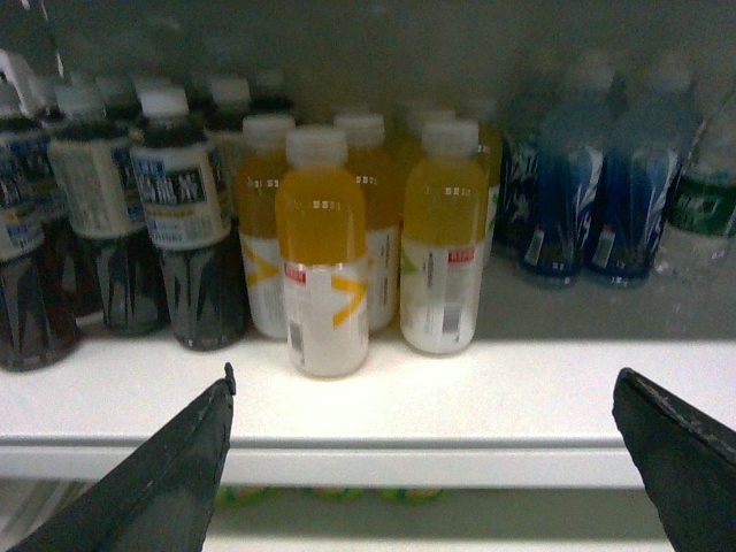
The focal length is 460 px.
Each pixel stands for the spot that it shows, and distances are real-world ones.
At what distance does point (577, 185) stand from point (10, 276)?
0.495m

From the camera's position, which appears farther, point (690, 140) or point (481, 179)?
point (690, 140)

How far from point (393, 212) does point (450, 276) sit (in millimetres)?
67

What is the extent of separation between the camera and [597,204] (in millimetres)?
486

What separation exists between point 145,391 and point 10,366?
0.113m

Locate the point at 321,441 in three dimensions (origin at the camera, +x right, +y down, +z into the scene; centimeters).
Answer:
(-3.9, 11.2, 32.8)

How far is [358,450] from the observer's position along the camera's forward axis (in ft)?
1.079

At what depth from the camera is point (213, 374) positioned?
1.257ft

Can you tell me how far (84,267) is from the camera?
1.309 feet

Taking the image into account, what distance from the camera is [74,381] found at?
0.377m

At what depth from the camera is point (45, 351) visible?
1.219 feet

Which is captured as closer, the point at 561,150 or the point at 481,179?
the point at 481,179

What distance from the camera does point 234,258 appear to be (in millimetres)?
376

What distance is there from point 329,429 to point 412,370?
89 mm

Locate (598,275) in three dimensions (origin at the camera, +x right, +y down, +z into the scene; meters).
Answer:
(0.249, -0.010, 0.513)

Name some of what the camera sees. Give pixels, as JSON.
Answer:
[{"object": "water", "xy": [703, 213]}]

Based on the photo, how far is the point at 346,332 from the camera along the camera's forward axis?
1.144 feet
